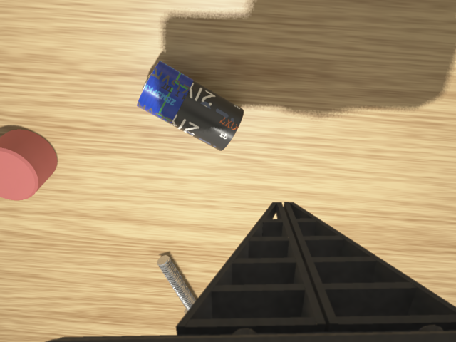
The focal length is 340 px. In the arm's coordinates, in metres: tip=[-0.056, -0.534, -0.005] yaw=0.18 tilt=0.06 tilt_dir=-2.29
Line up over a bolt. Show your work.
Bolt: at (176, 281)
Going straight down, the gripper lands at: (265, 113)
Gap right in the image ≈ -0.060 m
Gap up in the image ≈ -0.129 m
Image right, in the arm's axes = (cos(yaw), sin(yaw)) = (cos(0.18), sin(0.18)) = (0.984, 0.179)
Image up, in the arm's axes = (-sin(yaw), cos(yaw)) = (-0.179, 0.984)
Move = gap right × image right + gap up × image up = -0.060 × (0.984, 0.179) + (-0.129) × (-0.179, 0.984) = (-0.036, -0.138) m
Target = tip + move = (-0.056, -0.534) + (-0.036, -0.138) = (-0.092, -0.672) m
Distance to move = √((-0.036)² + (-0.138)²) = 0.143 m
Already lined up (within 0.02 m)? 0.143 ≥ 0.02, so no
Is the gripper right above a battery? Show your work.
Battery: at (190, 107)
Going straight down, the gripper lands at: (265, 113)
Gap right in the image ≈ -0.039 m
Gap up in the image ≈ 0.012 m
Image right, in the arm's axes = (cos(yaw), sin(yaw)) = (cos(0.18), sin(0.18)) = (0.984, 0.179)
Image up, in the arm's axes = (-sin(yaw), cos(yaw)) = (-0.179, 0.984)
Move = gap right × image right + gap up × image up = -0.039 × (0.984, 0.179) + 0.012 × (-0.179, 0.984) = (-0.041, 0.005) m
Target = tip + move = (-0.056, -0.534) + (-0.041, 0.005) = (-0.097, -0.529) m
Distance to move = √((-0.041)² + 0.005²) = 0.041 m
Lined up (within 0.02 m)? 0.041 ≥ 0.02, so no
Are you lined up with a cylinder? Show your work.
Cylinder: at (24, 164)
Going straight down, the gripper lands at: (265, 113)
Gap right in the image ≈ -0.132 m
Gap up in the image ≈ -0.021 m
Image right, in the arm's axes = (cos(yaw), sin(yaw)) = (cos(0.18), sin(0.18)) = (0.984, 0.179)
Image up, in the arm's axes = (-sin(yaw), cos(yaw)) = (-0.179, 0.984)
Move = gap right × image right + gap up × image up = -0.132 × (0.984, 0.179) + (-0.021) × (-0.179, 0.984) = (-0.126, -0.044) m
Target = tip + move = (-0.056, -0.534) + (-0.126, -0.044) = (-0.182, -0.578) m
Distance to move = √((-0.126)² + (-0.044)²) = 0.133 m
Lined up (within 0.02 m)? 0.133 ≥ 0.02, so no
